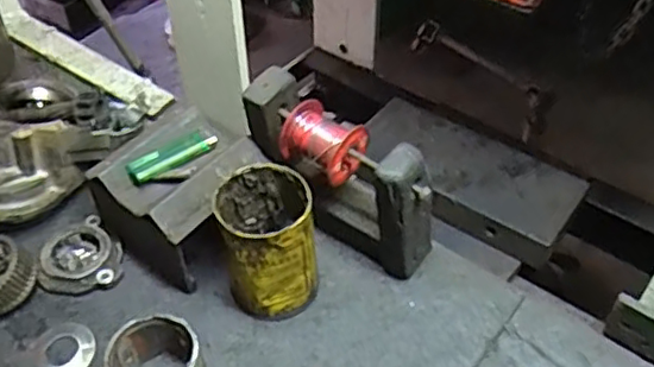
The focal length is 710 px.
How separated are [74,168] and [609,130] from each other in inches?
81.90

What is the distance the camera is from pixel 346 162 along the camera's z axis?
579 millimetres

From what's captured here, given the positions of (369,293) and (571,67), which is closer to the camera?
(369,293)

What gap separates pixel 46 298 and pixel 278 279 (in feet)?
0.69

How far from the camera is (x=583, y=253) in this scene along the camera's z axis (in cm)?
159.8

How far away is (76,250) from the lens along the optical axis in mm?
642

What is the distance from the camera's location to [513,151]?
0.95 m

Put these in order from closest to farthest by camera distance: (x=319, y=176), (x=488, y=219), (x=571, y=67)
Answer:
(x=319, y=176), (x=488, y=219), (x=571, y=67)

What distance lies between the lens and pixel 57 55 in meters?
0.82

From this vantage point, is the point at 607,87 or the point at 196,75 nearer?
the point at 196,75

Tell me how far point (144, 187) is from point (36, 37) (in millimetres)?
369

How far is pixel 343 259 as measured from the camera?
0.64 metres

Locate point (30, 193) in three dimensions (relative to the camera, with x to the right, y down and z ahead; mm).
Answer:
(-270, 9, 648)

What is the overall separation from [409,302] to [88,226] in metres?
0.30

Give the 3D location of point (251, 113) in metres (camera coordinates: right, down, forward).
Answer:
(-0.063, -0.058, 0.587)

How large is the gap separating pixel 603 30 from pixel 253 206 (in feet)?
1.68

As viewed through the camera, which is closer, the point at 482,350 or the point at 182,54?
the point at 482,350

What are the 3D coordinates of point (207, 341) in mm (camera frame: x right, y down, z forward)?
(-98, 129, 582)

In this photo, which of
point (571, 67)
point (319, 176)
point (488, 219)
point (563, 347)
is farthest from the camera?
point (571, 67)

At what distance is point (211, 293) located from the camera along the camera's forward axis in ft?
2.02

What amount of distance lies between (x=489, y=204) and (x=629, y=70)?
159.9 cm

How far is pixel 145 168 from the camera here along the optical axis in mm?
598

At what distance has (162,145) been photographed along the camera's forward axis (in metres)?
0.62
